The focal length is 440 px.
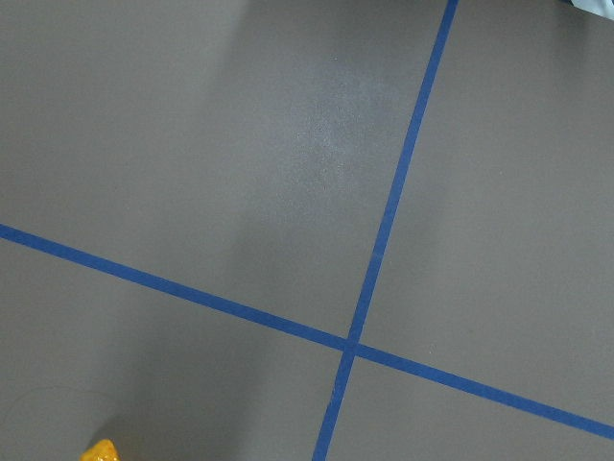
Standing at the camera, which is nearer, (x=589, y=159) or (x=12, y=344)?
(x=12, y=344)

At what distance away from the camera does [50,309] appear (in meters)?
0.342

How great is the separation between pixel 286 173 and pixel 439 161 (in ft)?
0.459

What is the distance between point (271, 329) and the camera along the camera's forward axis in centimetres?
35.5

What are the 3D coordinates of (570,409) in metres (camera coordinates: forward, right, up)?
(0.365, 0.218, -0.150)

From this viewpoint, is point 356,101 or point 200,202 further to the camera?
point 356,101

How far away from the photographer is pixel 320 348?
356 mm

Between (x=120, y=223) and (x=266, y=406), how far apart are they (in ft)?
0.615

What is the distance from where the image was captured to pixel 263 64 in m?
0.405

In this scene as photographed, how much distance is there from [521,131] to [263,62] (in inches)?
9.83

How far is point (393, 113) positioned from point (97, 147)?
262 millimetres

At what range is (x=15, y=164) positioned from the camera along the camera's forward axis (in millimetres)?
363

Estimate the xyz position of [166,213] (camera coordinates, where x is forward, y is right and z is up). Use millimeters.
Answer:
(367, -117, 13)

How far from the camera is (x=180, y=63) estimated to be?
398 mm

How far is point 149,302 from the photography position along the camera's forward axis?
13.81 inches

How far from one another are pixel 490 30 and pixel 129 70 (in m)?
0.347

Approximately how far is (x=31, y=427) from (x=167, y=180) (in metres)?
0.212

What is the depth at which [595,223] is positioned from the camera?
404 millimetres

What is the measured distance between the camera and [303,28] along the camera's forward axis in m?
0.418

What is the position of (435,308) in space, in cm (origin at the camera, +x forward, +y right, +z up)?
(37.2, 10.8, -6.7)

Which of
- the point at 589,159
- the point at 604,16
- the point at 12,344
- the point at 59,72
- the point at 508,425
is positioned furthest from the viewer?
the point at 604,16

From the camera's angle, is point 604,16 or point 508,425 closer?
point 508,425

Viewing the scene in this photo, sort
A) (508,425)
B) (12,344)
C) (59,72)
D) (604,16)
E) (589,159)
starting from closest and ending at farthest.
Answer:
(12,344), (508,425), (59,72), (589,159), (604,16)
